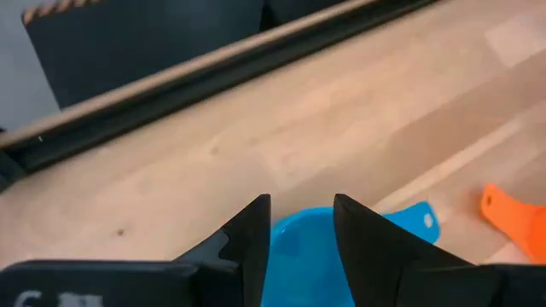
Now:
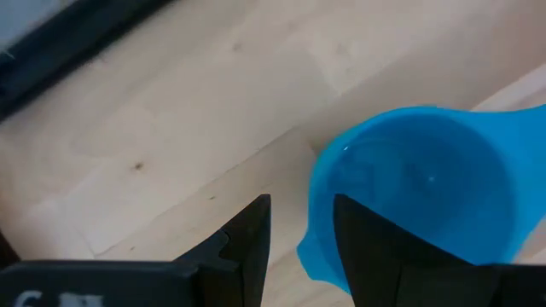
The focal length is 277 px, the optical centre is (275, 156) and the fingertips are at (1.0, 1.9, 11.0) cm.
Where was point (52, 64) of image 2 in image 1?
[69, 147]
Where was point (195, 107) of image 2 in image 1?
[175, 190]
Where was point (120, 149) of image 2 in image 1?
[107, 217]
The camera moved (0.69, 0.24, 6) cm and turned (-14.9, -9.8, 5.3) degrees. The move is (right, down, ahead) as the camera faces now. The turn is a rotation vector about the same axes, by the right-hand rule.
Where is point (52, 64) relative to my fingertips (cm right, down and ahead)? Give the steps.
In image 1: (69, 147)
Lens distortion: small
Corrected for the turn = (69, 147) rotated by (14.9, 9.8, -5.3) degrees = (127, 93)
Shift in x = 127 - 52 = 75 px
Pixels from centre = 127 - 275 = -148 px
Depth = (focal length * move right - pixels from centre * move ahead) / shift = (277 * 0.69 - (-148) * 6) / 75 = (191.13 - (-888)) / 75 = 1079.13 / 75 = 14.4 cm
Right of the camera: about -11.7 cm
Down from the camera: about -4.9 cm
From the fingertips = (right, down, depth) - fingertips = (-11.7, -4.9, 14.4) - (1.0, 1.9, 11.0) = (-12.7, -6.8, 3.4) cm
Between the fingers? no
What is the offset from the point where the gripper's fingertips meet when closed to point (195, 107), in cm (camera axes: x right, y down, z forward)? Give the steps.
In image 1: (175, 190)
Lens distortion: small
Corrected for the turn = (175, 190) rotated by (14.9, 9.8, -5.3) degrees = (226, 124)
Shift in x = 226 - 195 = 31 px
Pixels from centre = 226 - 275 = -49 px
Depth = (focal length * move right - pixels from centre * move ahead) / shift = (277 * 0.69 - (-49) * 6) / 31 = (191.13 - (-294)) / 31 = 485.13 / 31 = 15.6 cm
Right of the camera = (x - centre x) * depth / focal length = (195 - 275) * 15.6 / 277 = -4.5 cm
Down from the camera = (y - centre y) * depth / focal length = (107 - 156) * 15.6 / 277 = -2.8 cm
From the fingertips = (right, down, depth) - fingertips = (-4.5, -2.8, 15.6) - (1.0, 1.9, 11.0) = (-5.5, -4.7, 4.6) cm
Between the fingers? no
